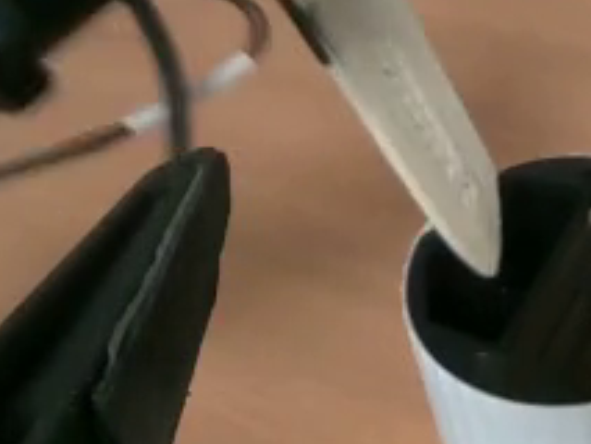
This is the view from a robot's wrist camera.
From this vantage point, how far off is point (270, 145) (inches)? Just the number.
35.8
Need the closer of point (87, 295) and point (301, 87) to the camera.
point (87, 295)
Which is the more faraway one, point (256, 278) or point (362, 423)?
point (256, 278)
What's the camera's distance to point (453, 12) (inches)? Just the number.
38.1
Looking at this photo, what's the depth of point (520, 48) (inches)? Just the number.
34.8
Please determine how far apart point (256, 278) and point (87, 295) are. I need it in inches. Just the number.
26.2
